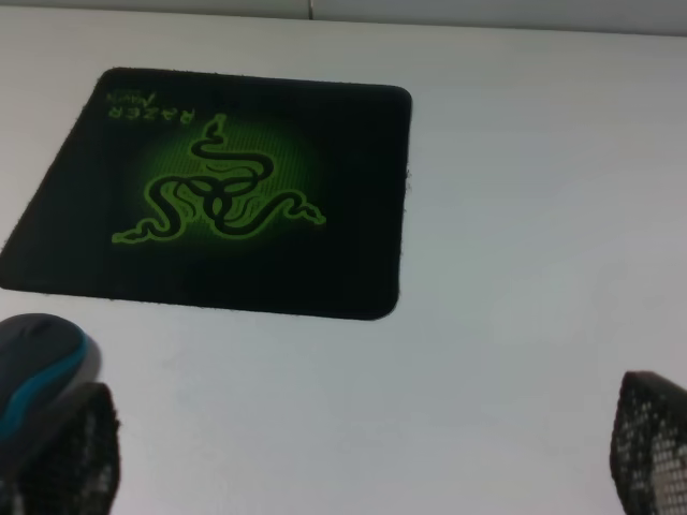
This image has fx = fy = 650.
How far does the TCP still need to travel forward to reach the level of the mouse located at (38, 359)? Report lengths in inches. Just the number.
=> 9.1
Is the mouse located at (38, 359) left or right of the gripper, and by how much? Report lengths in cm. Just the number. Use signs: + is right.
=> -17.1
